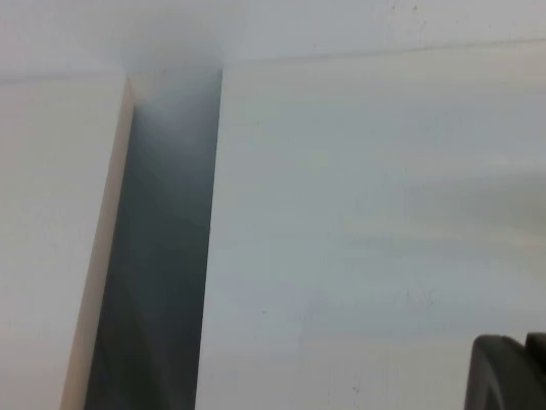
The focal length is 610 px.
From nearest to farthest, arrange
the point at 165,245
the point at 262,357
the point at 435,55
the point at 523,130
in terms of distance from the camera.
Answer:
the point at 262,357, the point at 523,130, the point at 435,55, the point at 165,245

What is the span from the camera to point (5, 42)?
649 mm

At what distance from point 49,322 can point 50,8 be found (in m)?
0.369

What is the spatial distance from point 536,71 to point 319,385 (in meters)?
0.359

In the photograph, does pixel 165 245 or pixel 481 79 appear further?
pixel 165 245

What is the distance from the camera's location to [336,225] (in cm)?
40.1

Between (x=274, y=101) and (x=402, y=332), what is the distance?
0.901ft

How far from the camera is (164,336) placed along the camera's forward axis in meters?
0.868

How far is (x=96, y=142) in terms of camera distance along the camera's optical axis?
545 mm

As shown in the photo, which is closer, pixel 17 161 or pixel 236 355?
pixel 236 355

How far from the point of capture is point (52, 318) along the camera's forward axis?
38.7cm

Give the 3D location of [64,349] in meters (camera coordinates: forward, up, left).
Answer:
(0.365, -0.086, 0.123)

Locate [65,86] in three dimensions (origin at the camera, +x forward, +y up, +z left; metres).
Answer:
(0.632, 0.120, 0.209)

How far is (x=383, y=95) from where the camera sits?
1.727 feet

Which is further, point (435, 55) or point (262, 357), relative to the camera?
point (435, 55)

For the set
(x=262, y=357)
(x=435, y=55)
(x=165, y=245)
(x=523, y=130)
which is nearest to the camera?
(x=262, y=357)

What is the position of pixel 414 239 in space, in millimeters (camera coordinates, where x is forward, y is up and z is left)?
(381, -21, -88)

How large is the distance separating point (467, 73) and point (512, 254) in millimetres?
229

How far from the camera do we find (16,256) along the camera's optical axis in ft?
1.430

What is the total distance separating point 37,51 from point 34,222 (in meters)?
0.266

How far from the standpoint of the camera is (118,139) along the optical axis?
56.2 centimetres

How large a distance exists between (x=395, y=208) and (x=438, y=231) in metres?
0.035

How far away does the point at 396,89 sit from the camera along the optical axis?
53.1 centimetres
